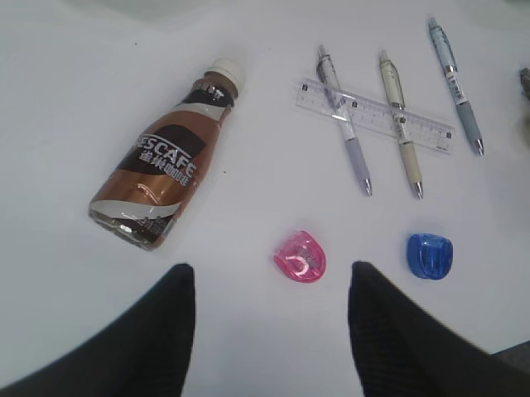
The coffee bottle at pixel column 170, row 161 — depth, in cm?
It's roughly 28.6 cm from the lens.

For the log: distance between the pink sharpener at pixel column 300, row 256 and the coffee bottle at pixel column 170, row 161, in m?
It's about 0.135 m.

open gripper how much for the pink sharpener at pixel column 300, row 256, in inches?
Just about 1.6 in.

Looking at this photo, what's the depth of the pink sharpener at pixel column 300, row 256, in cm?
Estimated at 34.1 cm.

